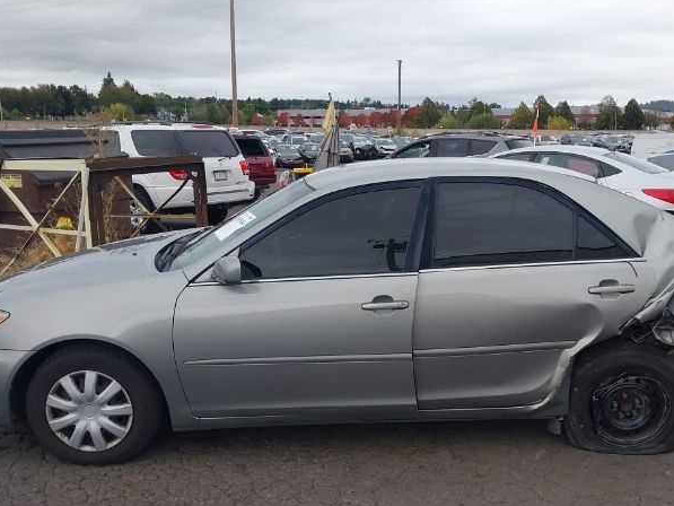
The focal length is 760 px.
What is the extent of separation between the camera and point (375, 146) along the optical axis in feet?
121

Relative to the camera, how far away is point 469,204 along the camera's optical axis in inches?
165

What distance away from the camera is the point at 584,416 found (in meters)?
4.11

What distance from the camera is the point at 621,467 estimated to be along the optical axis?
13.1ft

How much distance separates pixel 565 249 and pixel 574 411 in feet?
2.98

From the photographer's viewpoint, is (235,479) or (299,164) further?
(299,164)

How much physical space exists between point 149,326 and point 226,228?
2.91 ft

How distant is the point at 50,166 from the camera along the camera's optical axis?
8008 millimetres

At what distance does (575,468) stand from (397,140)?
46.7 meters

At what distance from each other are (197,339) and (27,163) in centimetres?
510

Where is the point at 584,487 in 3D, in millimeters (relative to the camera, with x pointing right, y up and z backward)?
(1272, -1206, -3782)

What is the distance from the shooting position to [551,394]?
4.07 meters

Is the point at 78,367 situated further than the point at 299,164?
No

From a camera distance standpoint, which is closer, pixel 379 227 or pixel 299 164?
pixel 379 227

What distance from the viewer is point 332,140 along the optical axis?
13804mm

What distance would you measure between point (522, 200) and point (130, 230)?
6843 mm

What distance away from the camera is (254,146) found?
19.1 metres

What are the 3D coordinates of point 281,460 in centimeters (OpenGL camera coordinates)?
(-31, -116, -421)

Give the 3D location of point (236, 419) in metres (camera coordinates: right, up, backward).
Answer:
(-0.54, -0.91, -4.11)

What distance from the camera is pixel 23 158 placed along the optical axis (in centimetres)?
922

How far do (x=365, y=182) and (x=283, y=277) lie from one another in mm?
707
